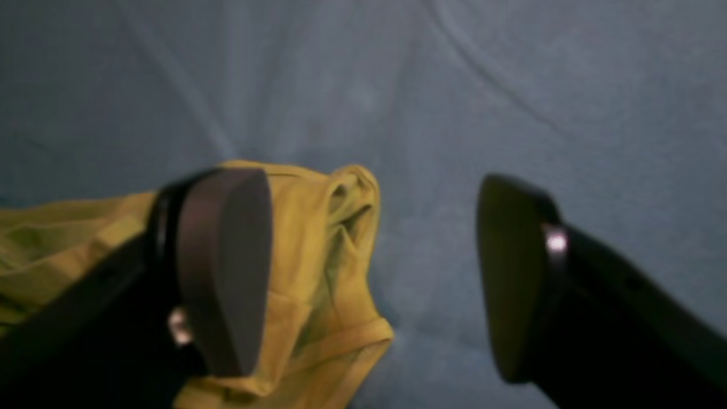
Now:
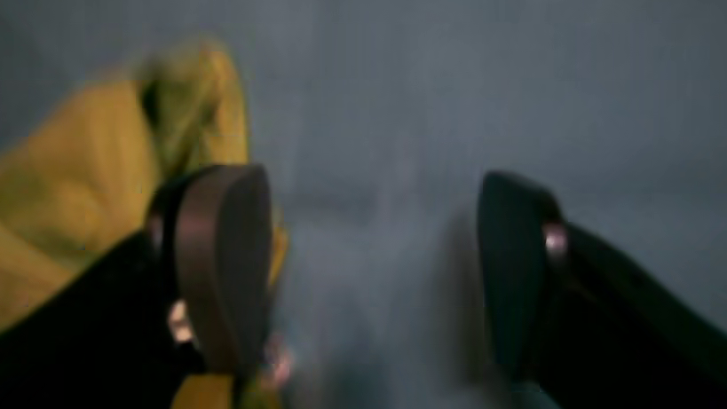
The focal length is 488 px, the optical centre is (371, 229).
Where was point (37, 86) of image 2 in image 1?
[175, 130]
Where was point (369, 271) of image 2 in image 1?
[456, 381]
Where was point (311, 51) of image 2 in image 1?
[445, 194]
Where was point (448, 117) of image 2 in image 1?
hidden
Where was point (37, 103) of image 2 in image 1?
[171, 144]
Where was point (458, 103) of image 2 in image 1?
hidden
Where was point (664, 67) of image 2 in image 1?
[716, 300]
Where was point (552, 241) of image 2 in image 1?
on the gripper
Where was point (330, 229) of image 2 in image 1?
[429, 337]
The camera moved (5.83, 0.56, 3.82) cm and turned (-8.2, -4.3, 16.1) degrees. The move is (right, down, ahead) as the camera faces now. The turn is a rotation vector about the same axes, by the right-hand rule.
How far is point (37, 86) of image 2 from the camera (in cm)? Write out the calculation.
In image 1: (175, 130)
Lens distortion: small
With the camera's turn undone = (175, 130) rotated by (8.2, 4.3, -16.1) degrees = (181, 114)
Parallax in x = 181 − 37 = 144 px
Pixels from centre = 181 − 371 = -190 px
Depth = (focal length × move right − pixels from centre × move ahead) ÷ parallax = (488 × 5.83 − (-190) × 3.82) ÷ 144 = (2845.04 − (-725.8)) ÷ 144 = 3570.84 ÷ 144 = 24.8 cm
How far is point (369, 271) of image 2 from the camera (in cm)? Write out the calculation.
In image 1: (456, 381)
Lens distortion: small
With the camera's turn undone = (456, 381) rotated by (8.2, 4.3, -16.1) degrees = (520, 276)
Parallax in x = 520 − 369 = 151 px
Pixels from centre = 520 − 371 = 149 px
Depth = (focal length × move right − pixels from centre × move ahead) ÷ parallax = (488 × 5.83 − 149 × 3.82) ÷ 151 = (2845.04 − 569.18) ÷ 151 = 2275.86 ÷ 151 = 15.1 cm
